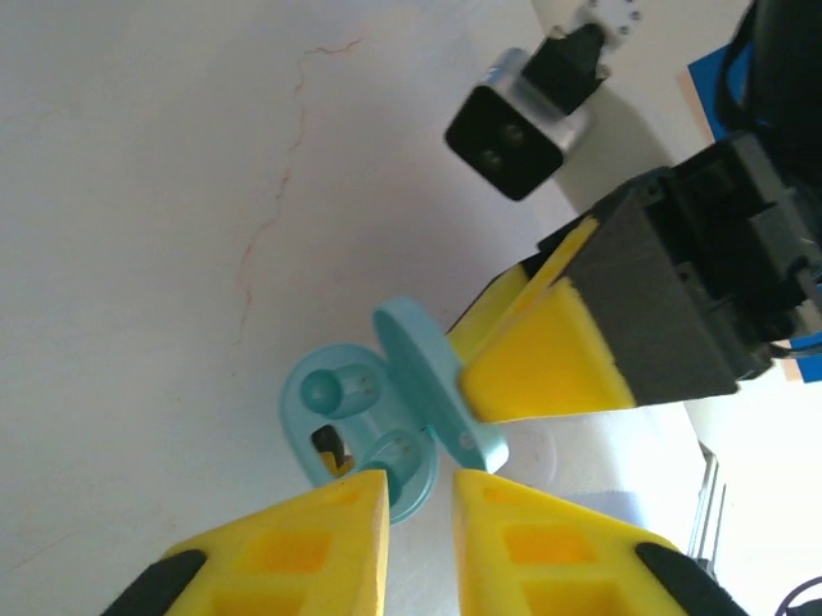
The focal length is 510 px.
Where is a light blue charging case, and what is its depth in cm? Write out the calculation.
Location: (389, 404)
Edges: (339, 344), (428, 494)
Apparent size = sqrt((428 - 339)^2 + (494 - 344)^2) = 174 px
True size ≈ 5.3 cm
Depth = focal length * true size / apparent size = 510 * 5.3 / 174 = 15.5 cm
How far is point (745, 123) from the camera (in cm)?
18.8
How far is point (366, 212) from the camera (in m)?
0.264
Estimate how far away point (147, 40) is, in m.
0.193
